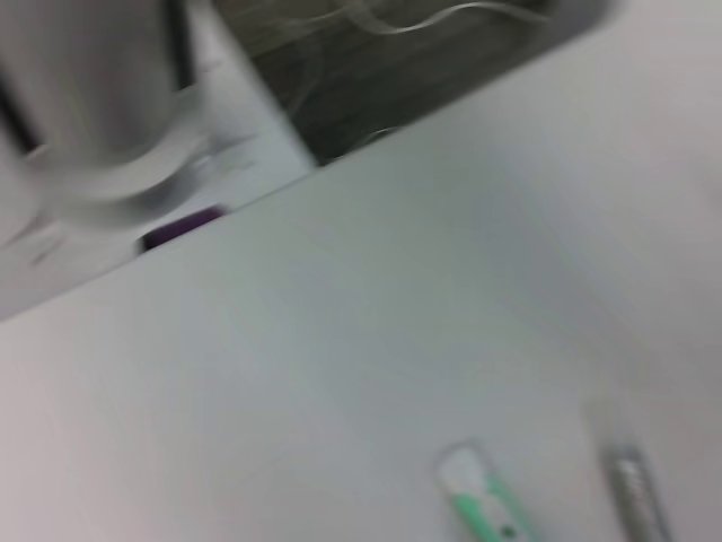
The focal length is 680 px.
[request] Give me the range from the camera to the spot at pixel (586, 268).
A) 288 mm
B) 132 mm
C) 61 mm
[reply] A) 288 mm
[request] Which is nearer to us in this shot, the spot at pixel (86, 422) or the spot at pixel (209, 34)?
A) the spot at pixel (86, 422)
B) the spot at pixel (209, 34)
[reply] A) the spot at pixel (86, 422)
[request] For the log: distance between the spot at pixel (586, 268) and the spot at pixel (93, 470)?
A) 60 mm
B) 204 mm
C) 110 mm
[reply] B) 204 mm
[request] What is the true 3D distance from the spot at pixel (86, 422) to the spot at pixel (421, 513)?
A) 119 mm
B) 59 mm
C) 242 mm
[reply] A) 119 mm
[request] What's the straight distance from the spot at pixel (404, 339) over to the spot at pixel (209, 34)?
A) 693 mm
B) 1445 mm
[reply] A) 693 mm
